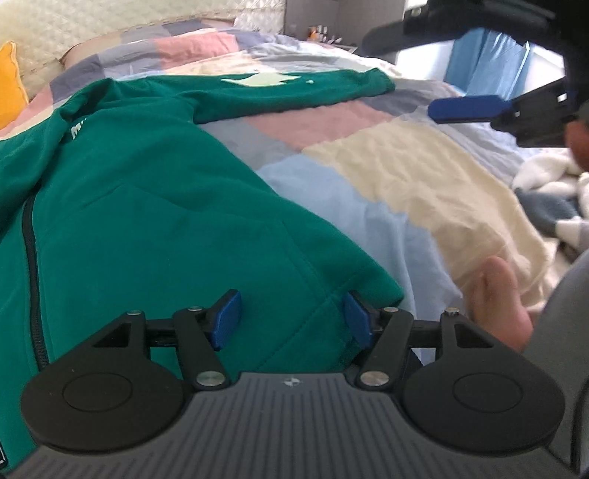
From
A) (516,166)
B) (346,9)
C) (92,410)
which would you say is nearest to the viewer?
(92,410)

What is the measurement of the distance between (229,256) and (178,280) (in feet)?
0.12

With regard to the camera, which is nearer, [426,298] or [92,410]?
[92,410]

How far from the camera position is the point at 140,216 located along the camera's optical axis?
0.20 meters

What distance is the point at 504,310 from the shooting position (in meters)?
0.15

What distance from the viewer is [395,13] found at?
0.96m

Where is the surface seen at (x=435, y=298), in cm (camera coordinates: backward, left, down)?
(-17.5, -9.9, 4.2)

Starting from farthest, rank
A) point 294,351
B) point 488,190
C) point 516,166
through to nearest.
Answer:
1. point 516,166
2. point 488,190
3. point 294,351

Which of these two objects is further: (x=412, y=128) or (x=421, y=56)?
(x=421, y=56)

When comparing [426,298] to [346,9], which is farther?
[346,9]

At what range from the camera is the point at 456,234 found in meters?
0.21

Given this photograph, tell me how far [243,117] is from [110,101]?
26.2 cm

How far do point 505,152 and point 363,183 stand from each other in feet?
1.15

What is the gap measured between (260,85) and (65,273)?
46.4 cm

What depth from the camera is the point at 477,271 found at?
18.9 centimetres

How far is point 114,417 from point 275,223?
16.1 cm

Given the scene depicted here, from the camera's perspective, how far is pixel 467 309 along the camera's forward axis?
178 mm

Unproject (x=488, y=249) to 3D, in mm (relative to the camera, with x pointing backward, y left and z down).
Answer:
(-200, -169, 10)

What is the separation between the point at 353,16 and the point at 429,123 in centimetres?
126.0

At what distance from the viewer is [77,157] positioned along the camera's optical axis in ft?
0.81

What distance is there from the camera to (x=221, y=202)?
21.2 cm

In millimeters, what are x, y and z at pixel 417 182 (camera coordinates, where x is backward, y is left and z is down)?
(-280, -134, -61)

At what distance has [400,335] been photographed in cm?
8.2
